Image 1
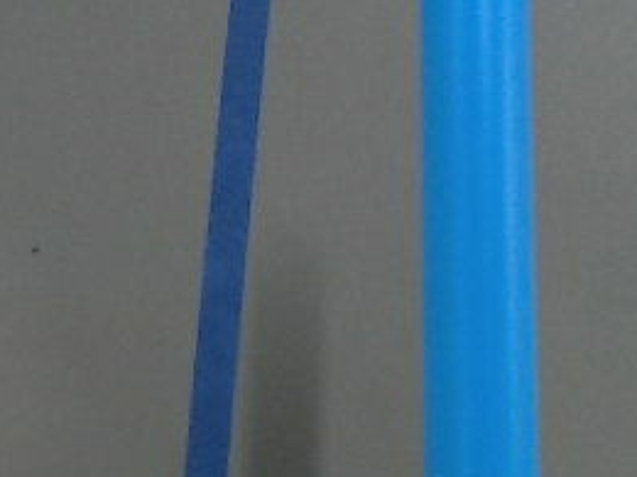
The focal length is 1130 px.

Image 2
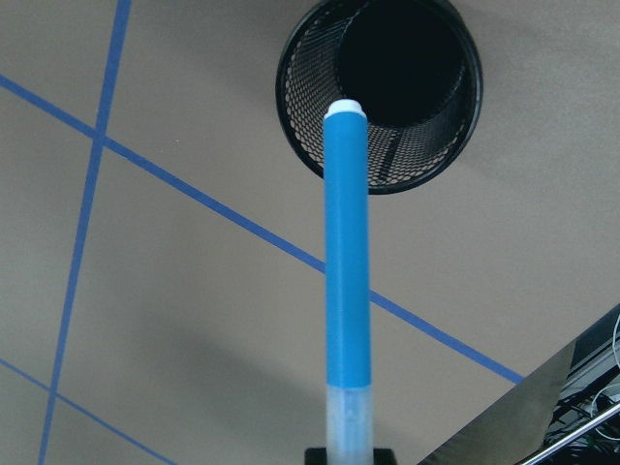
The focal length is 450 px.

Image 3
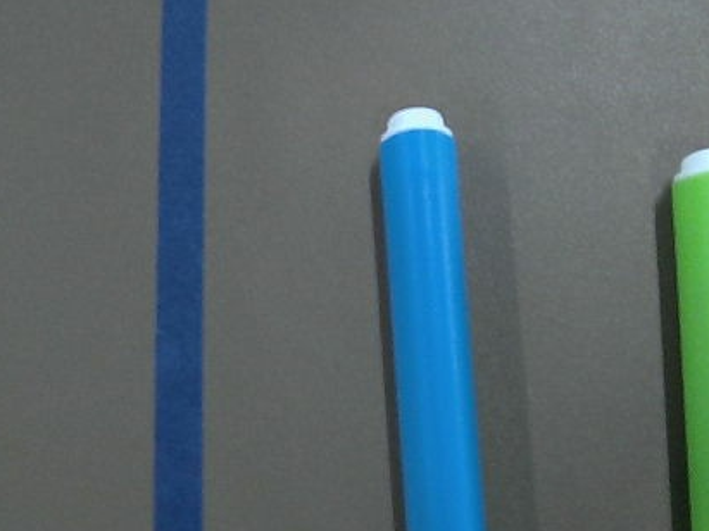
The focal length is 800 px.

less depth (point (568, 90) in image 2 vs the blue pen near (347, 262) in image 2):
blue pen near (347, 262) in image 2
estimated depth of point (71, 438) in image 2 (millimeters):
650
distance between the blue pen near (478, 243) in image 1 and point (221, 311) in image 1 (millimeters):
131
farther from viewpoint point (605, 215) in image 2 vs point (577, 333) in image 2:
point (577, 333) in image 2
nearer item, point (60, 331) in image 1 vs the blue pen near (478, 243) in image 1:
blue pen near (478, 243) in image 1
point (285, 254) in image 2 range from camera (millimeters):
380
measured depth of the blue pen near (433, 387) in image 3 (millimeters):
151
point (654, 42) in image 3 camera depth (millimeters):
175
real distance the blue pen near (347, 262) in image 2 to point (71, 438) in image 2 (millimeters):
688
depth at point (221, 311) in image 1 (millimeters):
267
